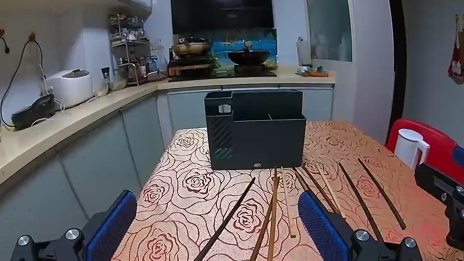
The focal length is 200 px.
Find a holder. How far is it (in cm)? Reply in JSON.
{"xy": [256, 136], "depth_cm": 41.0}
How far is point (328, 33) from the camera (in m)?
1.105
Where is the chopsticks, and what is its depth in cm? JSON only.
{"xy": [262, 230], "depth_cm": 27.3}
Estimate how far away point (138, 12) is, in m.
1.418
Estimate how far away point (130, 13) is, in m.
1.373
